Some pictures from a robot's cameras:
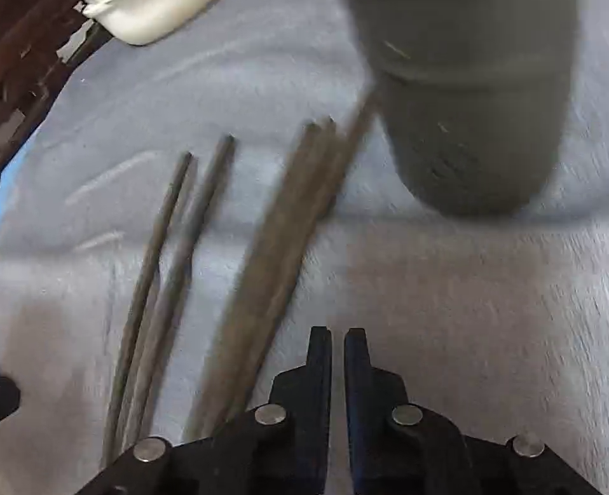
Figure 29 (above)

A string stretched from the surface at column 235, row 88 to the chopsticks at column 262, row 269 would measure 148 millimeters.
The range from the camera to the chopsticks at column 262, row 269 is 161 millimeters.
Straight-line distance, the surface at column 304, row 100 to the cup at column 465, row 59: 143 millimeters.
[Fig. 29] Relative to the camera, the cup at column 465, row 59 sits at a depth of 79 millimeters.
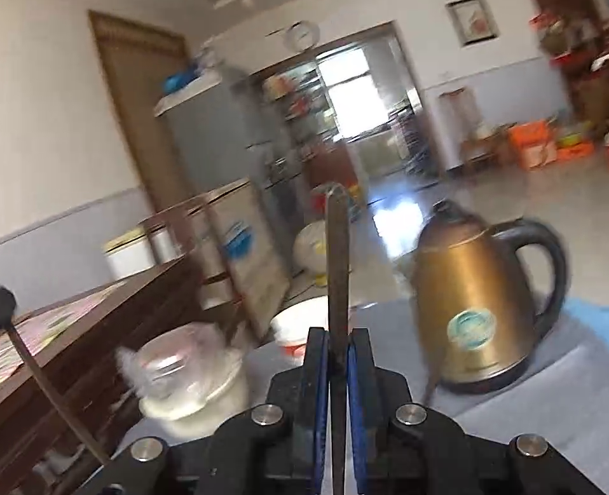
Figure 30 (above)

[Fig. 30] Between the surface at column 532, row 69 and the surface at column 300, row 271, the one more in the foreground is the surface at column 300, row 271.
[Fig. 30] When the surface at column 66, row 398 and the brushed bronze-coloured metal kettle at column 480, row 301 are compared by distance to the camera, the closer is the brushed bronze-coloured metal kettle at column 480, row 301.
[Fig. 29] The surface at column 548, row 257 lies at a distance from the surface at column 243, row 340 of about 117 millimeters.
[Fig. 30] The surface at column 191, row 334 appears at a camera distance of 574 millimeters.
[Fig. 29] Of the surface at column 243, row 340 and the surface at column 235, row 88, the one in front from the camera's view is the surface at column 243, row 340.
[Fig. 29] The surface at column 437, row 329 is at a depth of 125 millimeters.
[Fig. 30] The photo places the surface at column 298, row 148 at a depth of 4562 millimeters.
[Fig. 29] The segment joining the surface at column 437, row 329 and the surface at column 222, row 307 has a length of 88 millimeters.
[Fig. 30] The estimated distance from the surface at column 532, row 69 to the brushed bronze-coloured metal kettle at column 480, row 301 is 4642 millimeters.
